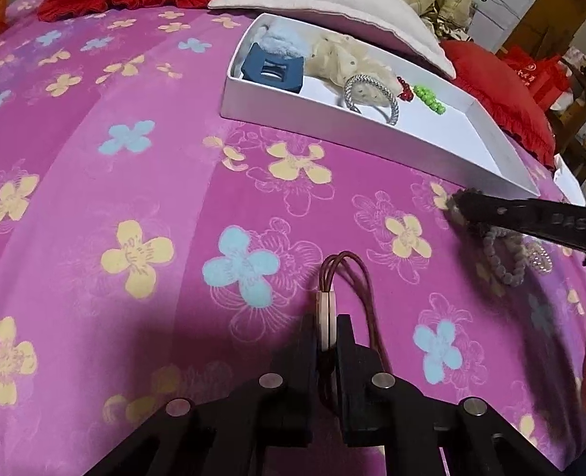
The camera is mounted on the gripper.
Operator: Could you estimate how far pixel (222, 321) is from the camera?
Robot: approximately 124 mm
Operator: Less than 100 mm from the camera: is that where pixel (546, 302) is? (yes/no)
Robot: no
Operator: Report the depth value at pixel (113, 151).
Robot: approximately 156 mm
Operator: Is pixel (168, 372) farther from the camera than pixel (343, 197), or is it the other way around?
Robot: pixel (343, 197)
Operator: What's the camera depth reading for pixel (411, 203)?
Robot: approximately 207 mm
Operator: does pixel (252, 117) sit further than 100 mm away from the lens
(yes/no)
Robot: yes
